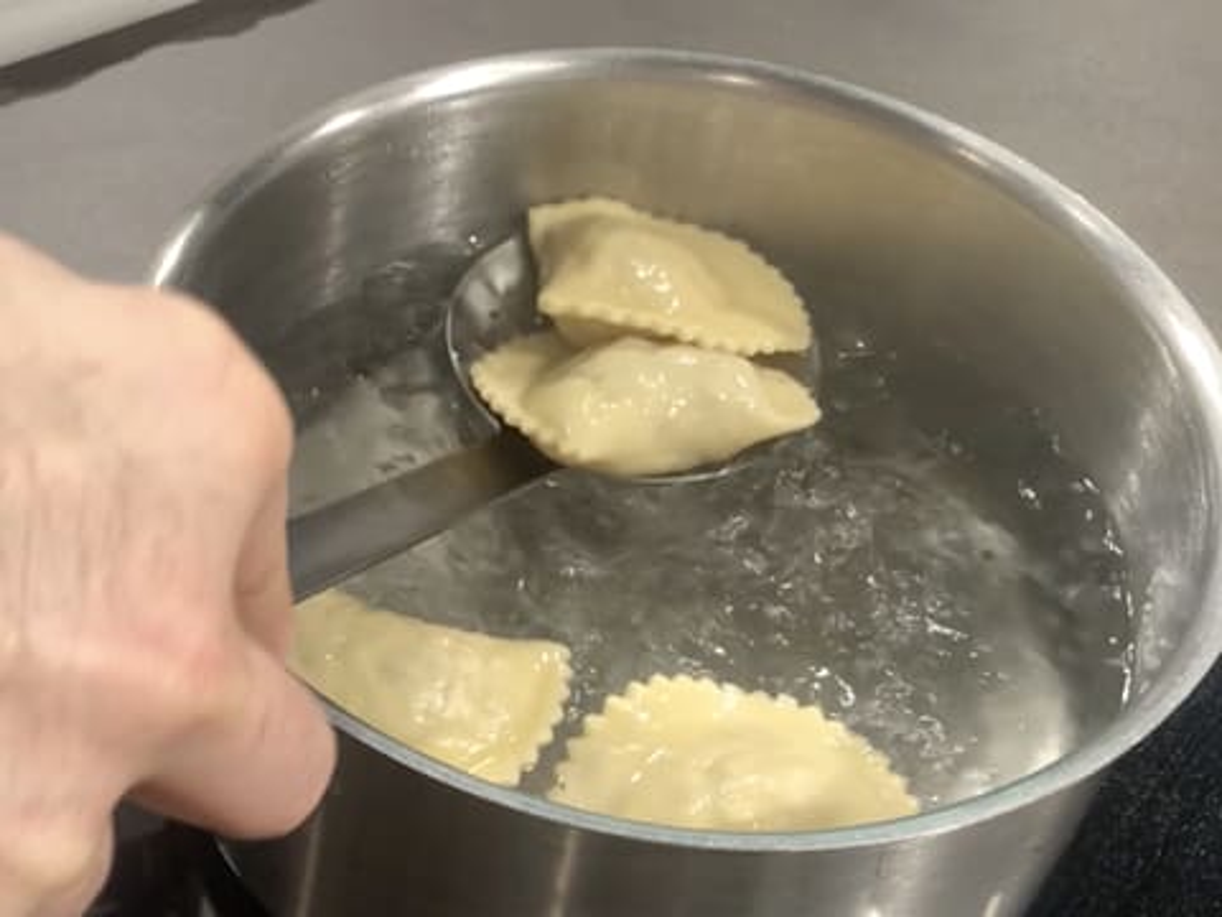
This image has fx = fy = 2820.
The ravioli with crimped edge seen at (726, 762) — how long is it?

6.8 centimetres

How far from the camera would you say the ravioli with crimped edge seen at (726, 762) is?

56.6 centimetres

